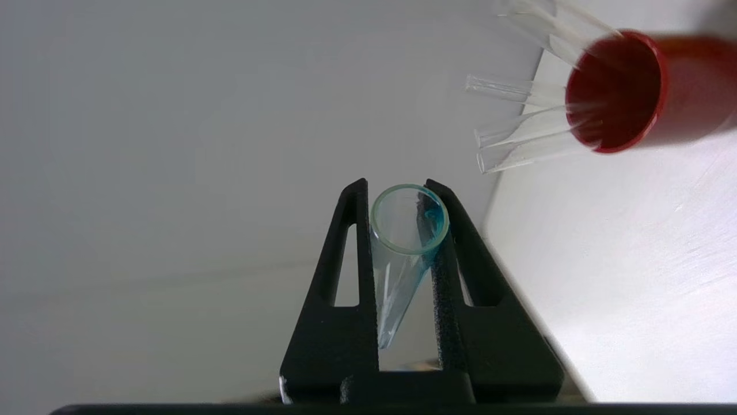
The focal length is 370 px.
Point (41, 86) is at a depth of 0.34 metres.
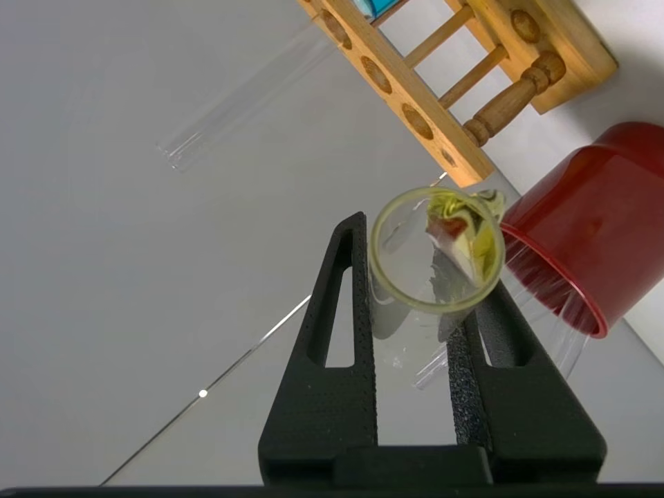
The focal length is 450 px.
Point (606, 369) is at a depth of 0.44 metres.
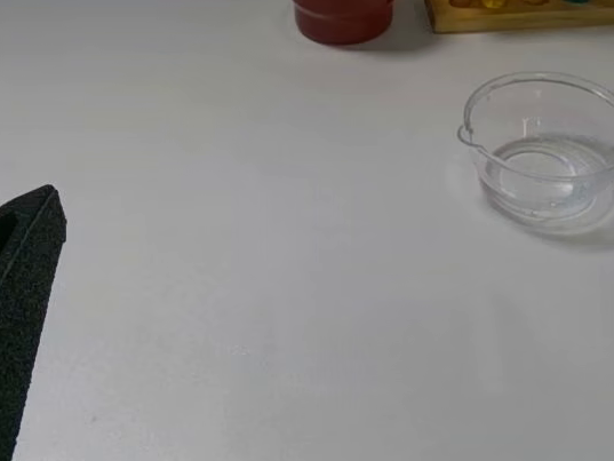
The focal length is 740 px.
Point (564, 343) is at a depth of 0.33 metres.
